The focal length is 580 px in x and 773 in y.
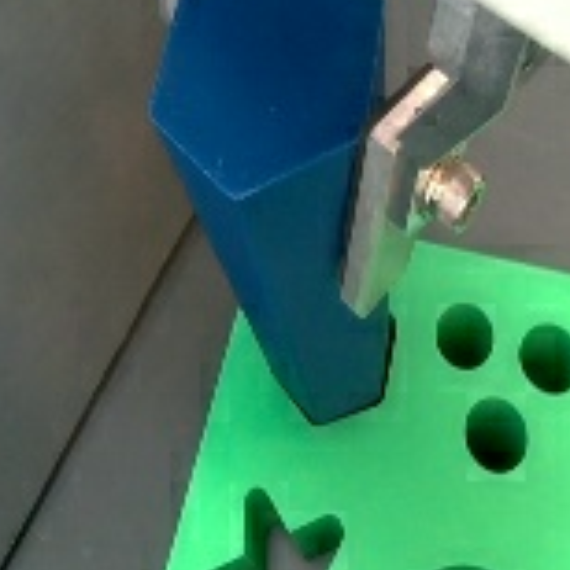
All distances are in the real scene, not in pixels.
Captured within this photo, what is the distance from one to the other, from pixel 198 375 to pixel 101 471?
0.201ft

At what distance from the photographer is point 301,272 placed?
150 millimetres

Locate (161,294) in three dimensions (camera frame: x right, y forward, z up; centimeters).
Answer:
(-6.9, 32.1, -0.4)

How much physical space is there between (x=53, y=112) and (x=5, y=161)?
0.031 meters

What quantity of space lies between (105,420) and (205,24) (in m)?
0.204

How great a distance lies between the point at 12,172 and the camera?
0.917ft

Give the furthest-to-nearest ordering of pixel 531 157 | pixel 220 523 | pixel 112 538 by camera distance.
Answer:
pixel 531 157, pixel 112 538, pixel 220 523

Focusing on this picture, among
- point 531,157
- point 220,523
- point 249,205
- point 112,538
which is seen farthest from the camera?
point 531,157

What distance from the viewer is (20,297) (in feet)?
0.922

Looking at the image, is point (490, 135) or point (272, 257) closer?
point (272, 257)

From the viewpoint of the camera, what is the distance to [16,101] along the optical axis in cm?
28.1

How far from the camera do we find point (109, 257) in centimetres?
30.5

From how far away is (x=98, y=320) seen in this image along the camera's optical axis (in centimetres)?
30.2

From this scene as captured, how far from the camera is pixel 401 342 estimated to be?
23.5 centimetres

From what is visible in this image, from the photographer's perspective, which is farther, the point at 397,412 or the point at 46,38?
the point at 46,38

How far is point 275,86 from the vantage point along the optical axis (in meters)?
0.128

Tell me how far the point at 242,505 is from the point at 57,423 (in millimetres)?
122

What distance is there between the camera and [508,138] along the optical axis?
12.70 inches

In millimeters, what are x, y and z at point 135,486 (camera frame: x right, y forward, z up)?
(-75, 283, -76)

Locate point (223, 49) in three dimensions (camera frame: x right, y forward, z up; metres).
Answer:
(-0.014, 0.134, 0.040)

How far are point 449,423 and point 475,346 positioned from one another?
42mm

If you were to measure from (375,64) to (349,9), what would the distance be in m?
0.013

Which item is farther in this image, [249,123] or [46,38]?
[46,38]
